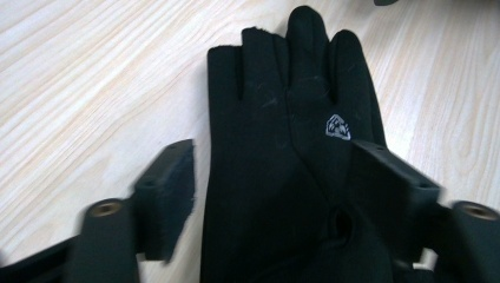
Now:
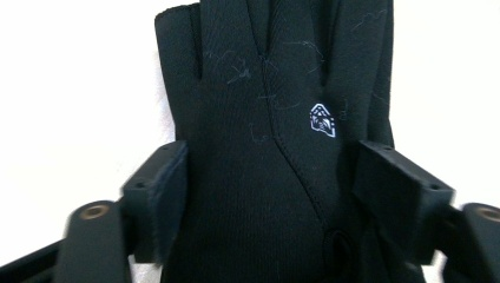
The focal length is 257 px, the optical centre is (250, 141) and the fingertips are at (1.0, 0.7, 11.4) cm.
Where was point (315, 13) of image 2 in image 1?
[323, 60]
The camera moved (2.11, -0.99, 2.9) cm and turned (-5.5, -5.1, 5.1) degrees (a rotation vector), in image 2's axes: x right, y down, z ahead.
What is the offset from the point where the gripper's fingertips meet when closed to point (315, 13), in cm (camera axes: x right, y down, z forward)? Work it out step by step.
Match in image 1: (323, 60)
Lens distortion: small
With the camera's turn undone = (323, 60) rotated by (5.5, 5.1, -5.1) degrees = (342, 21)
Parallax in x = 342 - 315 = 27 px
Pixels from centre = 342 - 250 = 92 px
Depth = (focal length · move right - pixels from centre · move ahead) / parallax = (257 · 2.11 - 92 · 2.9) / 27 = (542.27 - 266.8) / 27 = 275.47 / 27 = 10.2 cm
Right of the camera = (x - centre x) · depth / focal length = (315 - 250) · 10.2 / 257 = 2.6 cm
Down from the camera = (y - centre y) · depth / focal length = (13 - 141) · 10.2 / 257 = -5.1 cm
From the fingertips = (right, down, depth) - fingertips = (2.6, -5.1, 10.2) - (1.0, 0.7, 11.4) = (1.6, -5.8, -1.2) cm
Between the fingers? no
